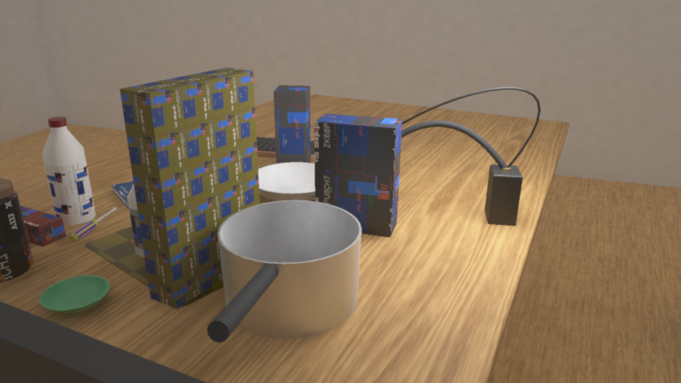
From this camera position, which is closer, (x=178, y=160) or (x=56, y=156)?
(x=178, y=160)

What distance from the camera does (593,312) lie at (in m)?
2.28

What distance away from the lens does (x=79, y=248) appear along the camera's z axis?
922mm

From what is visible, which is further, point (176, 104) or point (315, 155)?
point (315, 155)

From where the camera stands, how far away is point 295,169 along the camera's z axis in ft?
4.02

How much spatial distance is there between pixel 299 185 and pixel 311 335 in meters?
0.54

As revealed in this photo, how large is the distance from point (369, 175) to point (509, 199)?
27.9 cm

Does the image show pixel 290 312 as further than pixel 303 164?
No

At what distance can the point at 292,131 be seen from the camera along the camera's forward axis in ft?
3.99

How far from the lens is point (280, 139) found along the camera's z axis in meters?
1.22

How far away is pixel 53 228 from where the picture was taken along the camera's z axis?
0.94 m

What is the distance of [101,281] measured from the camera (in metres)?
0.80

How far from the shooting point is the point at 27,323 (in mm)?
274

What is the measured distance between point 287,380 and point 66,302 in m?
0.37

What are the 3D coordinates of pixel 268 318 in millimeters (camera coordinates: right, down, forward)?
(-93, 164, 688)

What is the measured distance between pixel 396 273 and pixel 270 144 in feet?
2.32

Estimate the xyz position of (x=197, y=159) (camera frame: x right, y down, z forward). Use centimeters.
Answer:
(-19.7, -4.3, 73.0)
